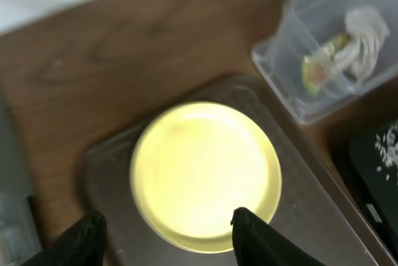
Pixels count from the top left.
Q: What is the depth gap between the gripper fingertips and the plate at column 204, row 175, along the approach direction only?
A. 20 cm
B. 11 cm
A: A
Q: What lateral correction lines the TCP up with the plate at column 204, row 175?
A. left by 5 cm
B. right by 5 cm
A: B
